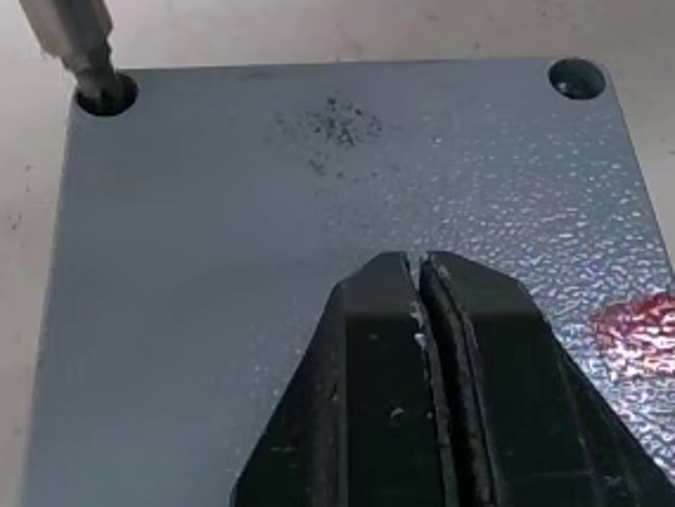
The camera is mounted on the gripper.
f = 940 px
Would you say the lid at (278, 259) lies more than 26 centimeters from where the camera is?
No

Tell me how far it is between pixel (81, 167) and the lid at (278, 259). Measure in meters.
I'd say 0.027 meters.

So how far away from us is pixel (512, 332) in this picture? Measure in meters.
Maybe 0.085 meters.

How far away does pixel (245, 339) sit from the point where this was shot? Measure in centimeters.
Pixel (245, 339) sits about 10.1 centimeters away.

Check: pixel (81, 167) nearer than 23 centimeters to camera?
Yes

